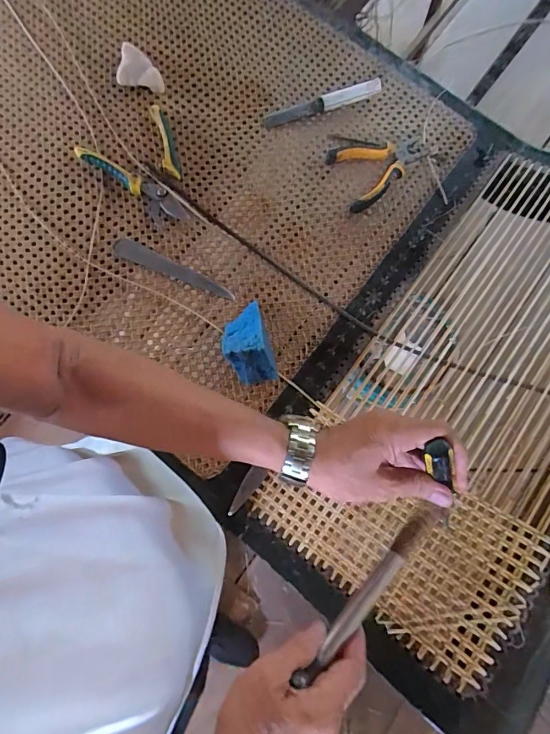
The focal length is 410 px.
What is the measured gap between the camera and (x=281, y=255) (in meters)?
0.601

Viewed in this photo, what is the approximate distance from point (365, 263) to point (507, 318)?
20.7cm

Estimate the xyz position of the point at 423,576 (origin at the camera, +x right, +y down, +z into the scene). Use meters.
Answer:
(0.158, 0.223, 0.434)

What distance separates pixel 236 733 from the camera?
29.1 cm

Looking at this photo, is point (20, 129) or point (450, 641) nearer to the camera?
point (450, 641)

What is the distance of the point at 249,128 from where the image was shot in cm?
63.3

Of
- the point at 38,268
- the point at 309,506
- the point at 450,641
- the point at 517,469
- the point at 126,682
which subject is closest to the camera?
the point at 126,682

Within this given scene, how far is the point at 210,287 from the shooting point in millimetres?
577

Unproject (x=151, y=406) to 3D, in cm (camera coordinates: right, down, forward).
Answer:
(-10.6, 3.4, 35.0)

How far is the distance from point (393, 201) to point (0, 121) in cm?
60.4

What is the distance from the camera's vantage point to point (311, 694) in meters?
0.305

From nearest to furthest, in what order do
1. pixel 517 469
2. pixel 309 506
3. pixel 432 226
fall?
pixel 517 469 < pixel 309 506 < pixel 432 226

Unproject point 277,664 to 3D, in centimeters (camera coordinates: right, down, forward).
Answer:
(0.2, 23.3, 31.9)

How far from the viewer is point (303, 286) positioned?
1.944 feet

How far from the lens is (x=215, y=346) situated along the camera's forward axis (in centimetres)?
56.4

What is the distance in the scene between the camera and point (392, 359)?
568 millimetres

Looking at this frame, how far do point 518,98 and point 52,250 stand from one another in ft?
6.057

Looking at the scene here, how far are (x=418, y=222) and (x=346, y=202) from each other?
0.115m

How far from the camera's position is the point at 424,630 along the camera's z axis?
1.335 feet

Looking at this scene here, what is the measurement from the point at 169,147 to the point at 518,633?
0.740 meters

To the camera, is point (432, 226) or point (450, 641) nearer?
point (450, 641)

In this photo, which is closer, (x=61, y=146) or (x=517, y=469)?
(x=517, y=469)

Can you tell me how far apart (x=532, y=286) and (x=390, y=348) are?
0.687ft
